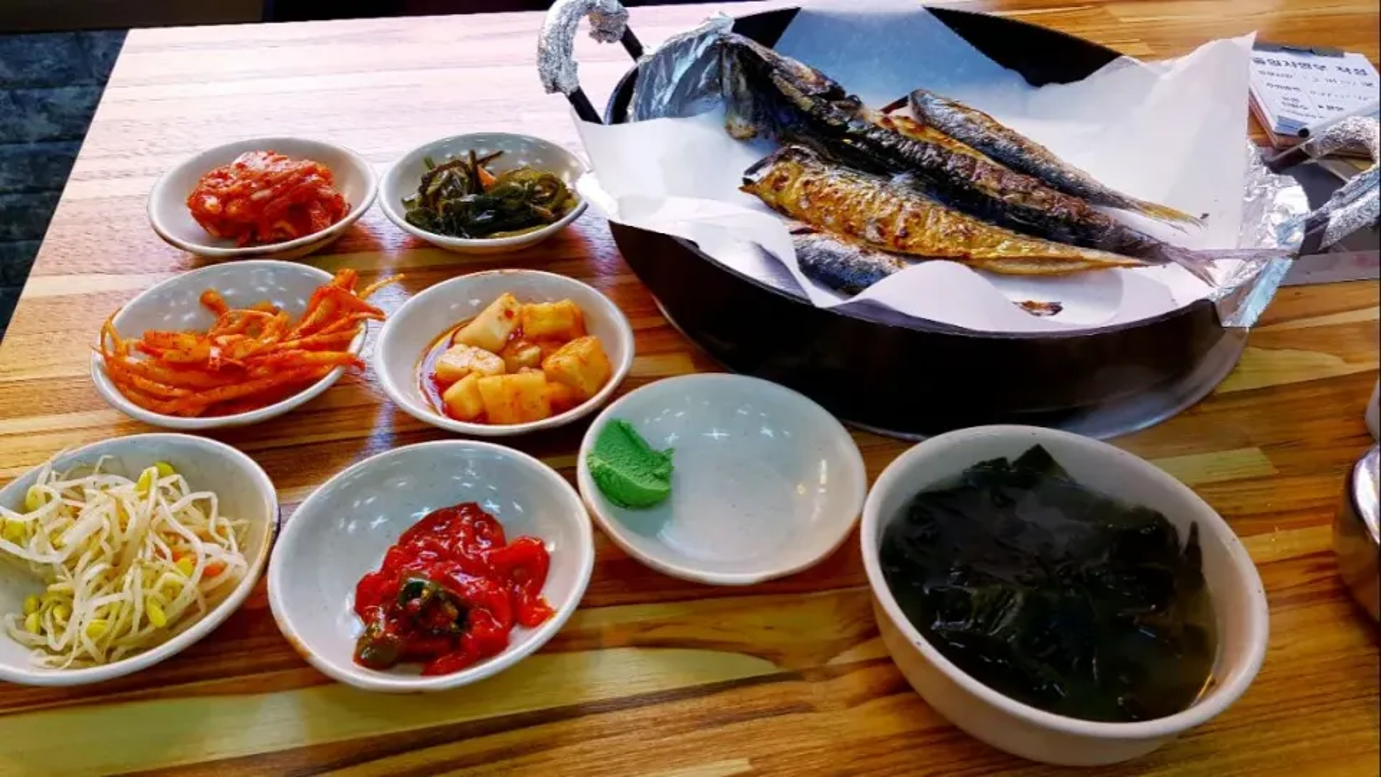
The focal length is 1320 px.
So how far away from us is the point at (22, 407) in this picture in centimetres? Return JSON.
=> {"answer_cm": 55.9}
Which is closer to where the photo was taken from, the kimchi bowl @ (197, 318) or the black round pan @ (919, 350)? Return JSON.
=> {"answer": "black round pan"}
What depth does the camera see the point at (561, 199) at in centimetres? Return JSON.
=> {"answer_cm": 67.0}
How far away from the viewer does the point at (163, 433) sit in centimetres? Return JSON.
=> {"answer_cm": 53.1}
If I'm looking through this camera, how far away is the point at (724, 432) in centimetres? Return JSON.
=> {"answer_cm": 55.5}
